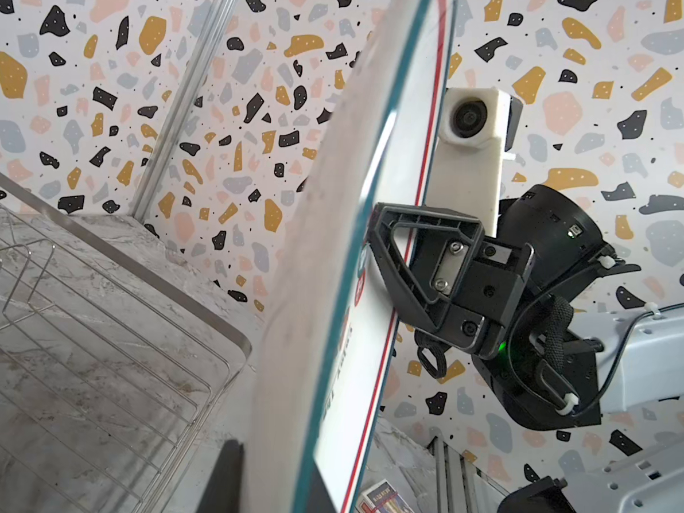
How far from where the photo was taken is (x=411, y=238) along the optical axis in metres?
0.225

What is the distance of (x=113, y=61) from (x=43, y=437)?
55.3 centimetres

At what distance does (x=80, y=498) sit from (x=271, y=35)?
2.481ft

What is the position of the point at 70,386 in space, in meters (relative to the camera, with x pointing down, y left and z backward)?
(0.120, 0.265, -0.335)

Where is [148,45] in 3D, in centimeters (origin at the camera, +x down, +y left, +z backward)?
(-35.4, 34.6, -62.5)

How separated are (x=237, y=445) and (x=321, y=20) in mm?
793

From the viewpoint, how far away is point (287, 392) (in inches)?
2.65

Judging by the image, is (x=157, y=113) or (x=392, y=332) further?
(x=157, y=113)

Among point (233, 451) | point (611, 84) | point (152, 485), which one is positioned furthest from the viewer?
point (611, 84)

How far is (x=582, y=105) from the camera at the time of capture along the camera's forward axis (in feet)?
2.269

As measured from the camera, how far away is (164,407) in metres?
0.376

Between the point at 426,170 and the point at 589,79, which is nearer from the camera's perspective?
the point at 426,170

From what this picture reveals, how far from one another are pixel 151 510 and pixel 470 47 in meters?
0.764

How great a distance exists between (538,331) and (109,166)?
2.388 feet

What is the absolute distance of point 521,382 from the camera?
31.2cm

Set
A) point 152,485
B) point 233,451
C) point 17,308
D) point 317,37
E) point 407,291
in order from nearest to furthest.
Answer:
point 233,451 → point 407,291 → point 152,485 → point 17,308 → point 317,37

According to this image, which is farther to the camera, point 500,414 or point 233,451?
point 500,414

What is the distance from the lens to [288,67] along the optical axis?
74.6 centimetres

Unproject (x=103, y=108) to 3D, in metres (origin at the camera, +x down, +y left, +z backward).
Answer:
(-0.244, 0.419, -0.600)

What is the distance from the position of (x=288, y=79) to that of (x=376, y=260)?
25.75 inches

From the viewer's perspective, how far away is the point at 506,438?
2.383 feet

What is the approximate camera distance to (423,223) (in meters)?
0.215

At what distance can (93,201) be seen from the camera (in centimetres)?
68.0
